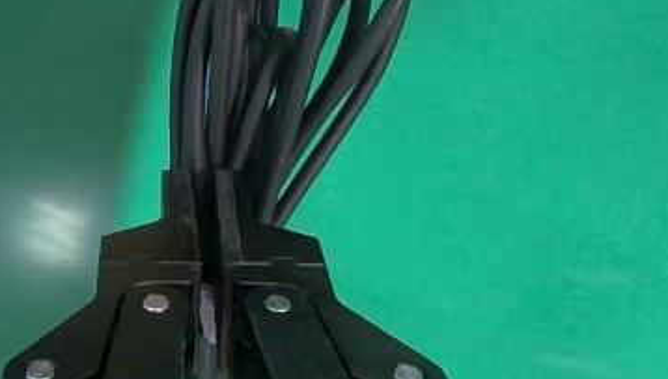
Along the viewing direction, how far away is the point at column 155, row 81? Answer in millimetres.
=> Around 447 millimetres.
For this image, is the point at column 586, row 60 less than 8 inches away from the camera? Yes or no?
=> No.
